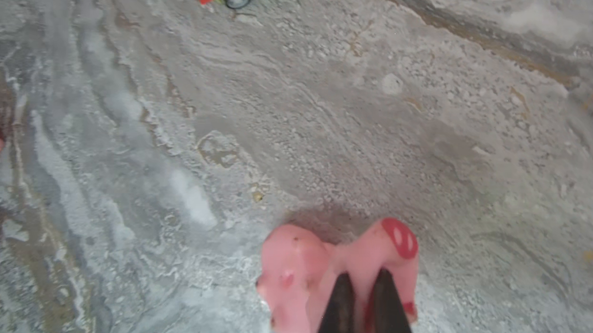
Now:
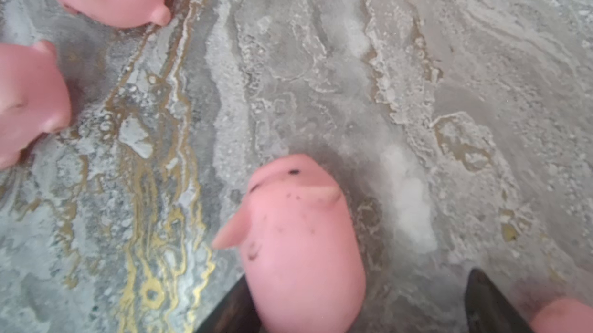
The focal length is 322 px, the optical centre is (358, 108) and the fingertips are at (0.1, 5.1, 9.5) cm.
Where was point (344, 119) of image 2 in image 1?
[140, 165]
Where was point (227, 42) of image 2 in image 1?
[48, 144]
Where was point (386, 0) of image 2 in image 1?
[145, 69]
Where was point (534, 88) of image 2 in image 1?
[256, 95]
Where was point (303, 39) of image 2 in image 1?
[97, 121]
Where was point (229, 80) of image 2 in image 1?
[59, 169]
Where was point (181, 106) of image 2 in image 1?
[35, 199]
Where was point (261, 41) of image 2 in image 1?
[71, 133]
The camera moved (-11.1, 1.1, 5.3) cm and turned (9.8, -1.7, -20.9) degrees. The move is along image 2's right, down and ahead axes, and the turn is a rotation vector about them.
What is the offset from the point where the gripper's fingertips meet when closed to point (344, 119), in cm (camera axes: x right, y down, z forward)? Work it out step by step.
Match in image 1: (140, 165)
Lens distortion: small
With the camera's turn undone = (140, 165) rotated by (-9.8, 1.7, 20.9) degrees = (133, 139)
Parallax in x = 133 − 344 = -211 px
Pixels from centre = 133 − 358 = -225 px
Depth = (focal length × move right − pixels from centre × move ahead) / parallax = (322 × (-11.1) − (-225) × 5.3) / (-211) = (-3574.2 − (-1192.5)) / (-211) = -2381.7 / (-211) = 11.3 cm
Right of the camera = (x − centre x) × depth / focal length = (344 − 358) × 11.3 / 322 = -0.5 cm
Down from the camera = (y − centre y) × depth / focal length = (119 − 108) × 11.3 / 322 = 0.4 cm
Offset = (right, down, depth) − fingertips = (-0.5, 0.4, 11.3) − (0.1, 5.1, 9.5) = (-0.6, -4.7, 1.8) cm
Would closing now pinch that exact spot? no
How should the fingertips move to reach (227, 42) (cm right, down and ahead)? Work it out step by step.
Match in image 1: (48, 144)
Lens distortion: small
With the camera's turn undone = (48, 144) rotated by (-9.8, 1.7, 20.9) degrees = (62, 88)
Parallax in x = 62 − 227 = -165 px
Pixels from centre = 62 − 358 = -296 px
Depth = (focal length × move right − pixels from centre × move ahead) / parallax = (322 × (-11.1) − (-296) × 5.3) / (-165) = (-3574.2 − (-1568.8)) / (-165) = -2005.4 / (-165) = 12.2 cm
Right of the camera ≈ -5.0 cm
Down from the camera ≈ -2.3 cm
Offset = (right, down, depth) − fingertips = (-5.0, -2.3, 12.2) − (0.1, 5.1, 9.5) = (-5.1, -7.4, 2.7) cm
Would closing now pinch that exact spot? no
